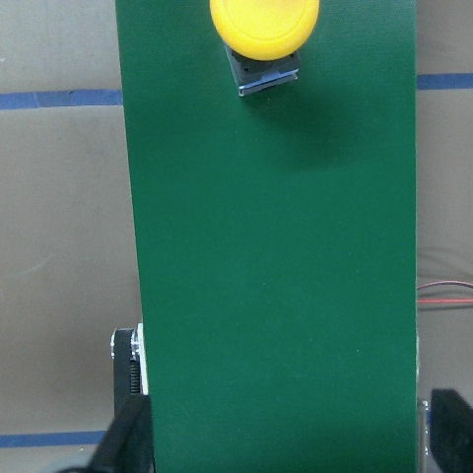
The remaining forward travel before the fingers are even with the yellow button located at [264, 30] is 0.019 m.
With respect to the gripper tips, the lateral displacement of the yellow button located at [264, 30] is 0.008 m left.
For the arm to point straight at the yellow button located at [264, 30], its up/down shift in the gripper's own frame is 0.130 m up.
